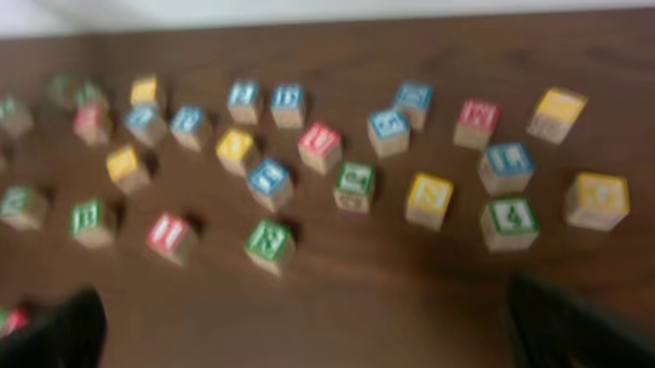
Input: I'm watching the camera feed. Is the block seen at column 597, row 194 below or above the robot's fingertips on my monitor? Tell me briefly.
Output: The block seen at column 597, row 194 appears above the robot's fingertips in the photo.
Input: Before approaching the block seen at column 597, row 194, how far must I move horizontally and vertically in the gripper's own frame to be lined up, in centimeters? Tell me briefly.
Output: It's 23.0 centimeters to the right and 7.0 centimeters down.
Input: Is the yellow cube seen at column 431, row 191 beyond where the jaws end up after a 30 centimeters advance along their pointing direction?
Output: Nope.
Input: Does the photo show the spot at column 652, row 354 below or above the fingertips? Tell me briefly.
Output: The spot at column 652, row 354 appears below the fingertips in the photo.
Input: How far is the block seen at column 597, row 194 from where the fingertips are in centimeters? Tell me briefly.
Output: roughly 30.7 centimeters
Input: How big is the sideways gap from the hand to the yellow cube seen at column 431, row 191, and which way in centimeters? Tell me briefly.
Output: I'd say 11.2 centimeters to the right.
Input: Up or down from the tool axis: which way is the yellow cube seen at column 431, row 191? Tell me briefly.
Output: Move down.
